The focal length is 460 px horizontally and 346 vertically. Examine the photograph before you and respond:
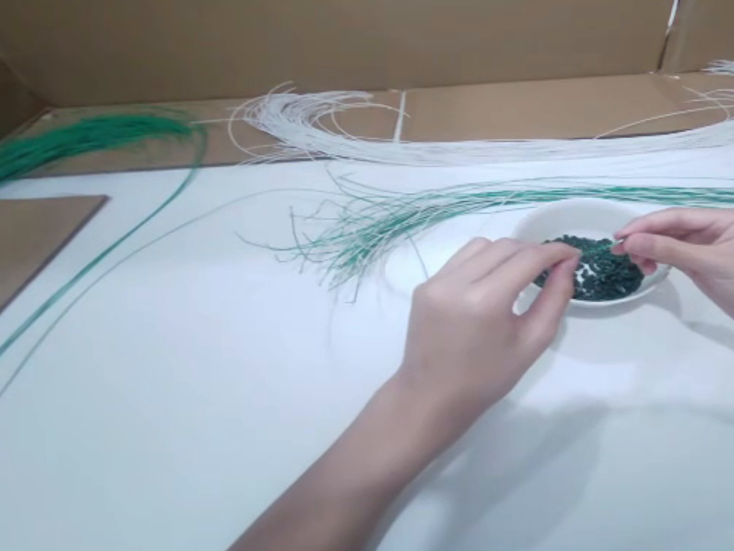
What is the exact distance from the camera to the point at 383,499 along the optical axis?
0.796 feet

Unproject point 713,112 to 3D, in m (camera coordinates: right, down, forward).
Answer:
(0.371, -0.226, 0.396)

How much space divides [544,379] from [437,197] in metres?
0.22

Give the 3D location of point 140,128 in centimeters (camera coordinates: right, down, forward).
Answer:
(-25.4, -22.7, 60.2)

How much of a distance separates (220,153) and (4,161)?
0.725 feet

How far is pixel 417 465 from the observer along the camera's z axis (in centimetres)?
23.5

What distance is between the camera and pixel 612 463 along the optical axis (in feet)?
0.88

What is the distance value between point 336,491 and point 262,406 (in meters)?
0.12

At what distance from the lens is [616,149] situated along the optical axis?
0.40 meters

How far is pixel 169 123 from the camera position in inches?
23.55

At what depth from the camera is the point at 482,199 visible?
0.41m

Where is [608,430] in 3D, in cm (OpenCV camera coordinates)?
(13.7, 12.0, 27.7)

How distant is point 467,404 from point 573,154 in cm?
33.6

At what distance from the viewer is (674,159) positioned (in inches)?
14.84

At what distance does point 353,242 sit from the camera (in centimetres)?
40.0

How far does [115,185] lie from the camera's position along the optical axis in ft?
1.82
